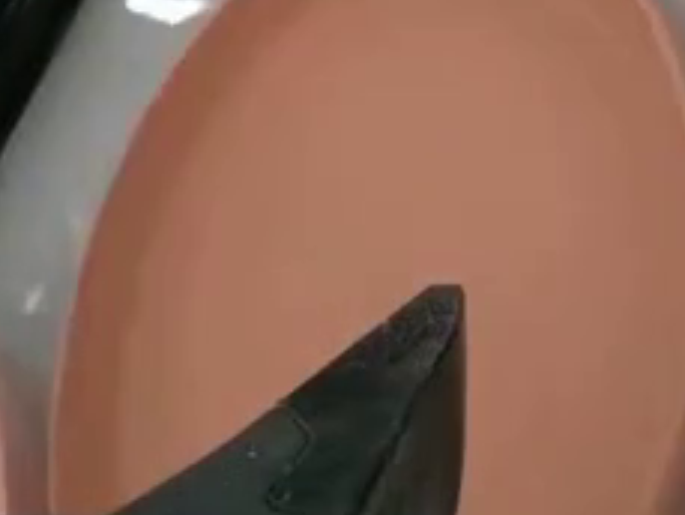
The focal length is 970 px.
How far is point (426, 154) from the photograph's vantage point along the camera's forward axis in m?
0.202

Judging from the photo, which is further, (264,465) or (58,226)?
(58,226)

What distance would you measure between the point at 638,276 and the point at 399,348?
8.1cm

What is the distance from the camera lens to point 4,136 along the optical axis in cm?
36.2

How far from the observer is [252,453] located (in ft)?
0.235

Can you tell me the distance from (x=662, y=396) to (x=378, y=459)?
9.3cm

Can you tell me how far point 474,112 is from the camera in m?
0.195

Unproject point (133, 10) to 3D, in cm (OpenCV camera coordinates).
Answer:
(-6.4, -7.7, 31.1)

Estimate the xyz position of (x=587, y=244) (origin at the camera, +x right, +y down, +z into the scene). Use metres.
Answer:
(0.043, -0.002, 0.166)

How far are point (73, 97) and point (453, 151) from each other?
16.9 cm

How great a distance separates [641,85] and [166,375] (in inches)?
5.64

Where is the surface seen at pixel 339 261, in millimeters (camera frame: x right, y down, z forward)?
(0, 1, 215)

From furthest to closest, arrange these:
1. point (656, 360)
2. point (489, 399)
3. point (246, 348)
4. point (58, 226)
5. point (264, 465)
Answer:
1. point (58, 226)
2. point (246, 348)
3. point (489, 399)
4. point (656, 360)
5. point (264, 465)

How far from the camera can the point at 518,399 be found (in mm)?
170

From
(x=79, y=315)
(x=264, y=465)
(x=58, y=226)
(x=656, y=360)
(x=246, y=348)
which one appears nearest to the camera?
(x=264, y=465)

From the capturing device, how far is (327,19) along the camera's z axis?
0.239 meters

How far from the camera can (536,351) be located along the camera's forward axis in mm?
169

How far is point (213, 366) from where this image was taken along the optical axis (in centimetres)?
24.0

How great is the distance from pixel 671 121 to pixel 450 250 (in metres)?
0.052

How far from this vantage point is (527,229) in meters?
0.177

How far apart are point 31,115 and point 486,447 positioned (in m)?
0.229
